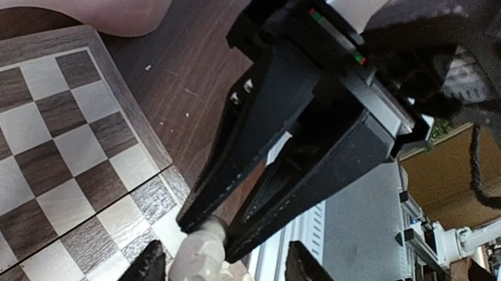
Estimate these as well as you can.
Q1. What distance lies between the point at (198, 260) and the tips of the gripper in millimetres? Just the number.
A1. 11

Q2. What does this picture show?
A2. A black two-fingered gripper is holding a small whitish piece near a checkered board on a dark brown wooden surface.

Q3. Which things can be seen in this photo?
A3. There is a checkered board, a black gripper, a small whitish piece, a dark wooden surface, a pale pink rounded object and some grey and white equipment.

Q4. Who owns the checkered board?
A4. The photo doesn't show who owns the board, so I can't tell.

